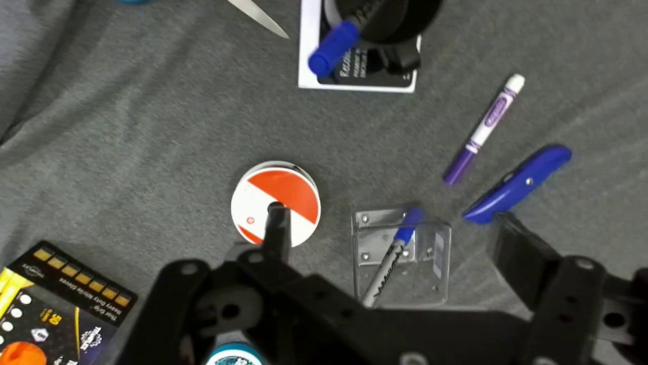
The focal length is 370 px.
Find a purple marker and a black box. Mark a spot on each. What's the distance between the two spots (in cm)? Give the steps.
Purple marker: at (484, 129), depth: about 41.8 cm
Black box: at (59, 303), depth: about 40.2 cm
Offset in the image plane: about 50.3 cm
Depth offset = 41.8 - 40.2 = 1.6 cm
Total distance = sqrt(offset in the image plane^2 + depth offset^2) = sqrt(50.3^2 + 1.6^2) = 50.3 cm
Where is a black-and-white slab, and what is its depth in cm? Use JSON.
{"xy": [361, 73], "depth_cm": 39.5}
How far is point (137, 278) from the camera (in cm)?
46.1
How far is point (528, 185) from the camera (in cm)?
43.2
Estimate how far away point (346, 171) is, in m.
0.43
